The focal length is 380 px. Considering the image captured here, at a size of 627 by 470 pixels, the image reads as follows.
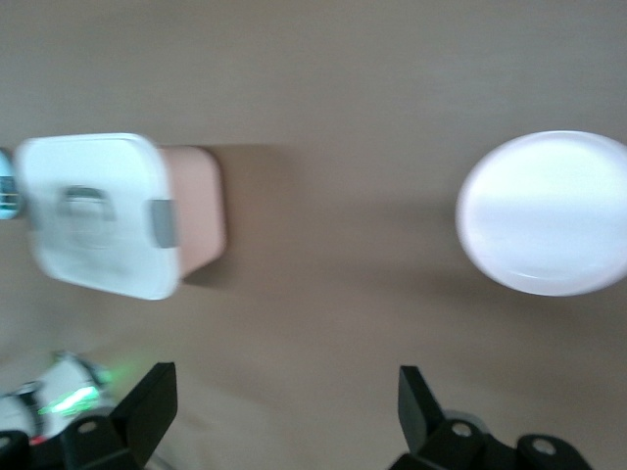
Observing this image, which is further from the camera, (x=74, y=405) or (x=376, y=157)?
(x=74, y=405)

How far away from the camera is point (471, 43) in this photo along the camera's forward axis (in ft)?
1.398

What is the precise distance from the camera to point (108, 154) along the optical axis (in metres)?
0.512

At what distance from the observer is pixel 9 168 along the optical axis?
0.904 metres

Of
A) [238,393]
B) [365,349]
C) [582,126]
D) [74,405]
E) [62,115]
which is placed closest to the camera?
[582,126]

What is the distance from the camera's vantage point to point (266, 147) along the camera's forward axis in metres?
0.579

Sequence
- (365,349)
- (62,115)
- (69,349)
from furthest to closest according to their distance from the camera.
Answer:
(69,349) > (62,115) > (365,349)

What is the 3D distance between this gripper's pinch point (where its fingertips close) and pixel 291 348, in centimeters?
50.1

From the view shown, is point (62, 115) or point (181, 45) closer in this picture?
point (181, 45)

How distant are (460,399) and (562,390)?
0.126m

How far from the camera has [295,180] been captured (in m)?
0.569

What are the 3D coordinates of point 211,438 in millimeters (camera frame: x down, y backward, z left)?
(431, -804, 224)

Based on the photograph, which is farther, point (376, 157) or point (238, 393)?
point (238, 393)

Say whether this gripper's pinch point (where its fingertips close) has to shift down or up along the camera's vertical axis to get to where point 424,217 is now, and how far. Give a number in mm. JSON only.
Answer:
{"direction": "up", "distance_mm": 84}

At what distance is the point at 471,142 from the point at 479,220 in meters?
0.094

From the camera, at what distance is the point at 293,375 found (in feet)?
2.159

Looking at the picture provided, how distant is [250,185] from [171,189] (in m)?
0.133

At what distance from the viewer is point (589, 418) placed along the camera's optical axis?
458 millimetres

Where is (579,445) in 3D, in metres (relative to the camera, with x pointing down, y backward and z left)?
(0.260, -0.469, -0.329)

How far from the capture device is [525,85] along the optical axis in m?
0.412

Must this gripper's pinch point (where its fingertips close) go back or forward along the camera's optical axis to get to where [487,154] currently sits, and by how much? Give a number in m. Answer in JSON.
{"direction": "forward", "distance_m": 0.281}

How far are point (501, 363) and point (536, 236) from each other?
17.6cm

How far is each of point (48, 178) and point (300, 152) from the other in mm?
404

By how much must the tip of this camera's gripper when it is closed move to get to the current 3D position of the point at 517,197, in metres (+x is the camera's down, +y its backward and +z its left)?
(-0.105, -0.272, -0.244)

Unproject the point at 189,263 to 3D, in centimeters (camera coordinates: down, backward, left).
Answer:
(4.1, -56.6, 18.9)

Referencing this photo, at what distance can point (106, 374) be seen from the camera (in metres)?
0.937

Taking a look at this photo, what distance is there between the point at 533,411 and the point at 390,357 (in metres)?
0.193
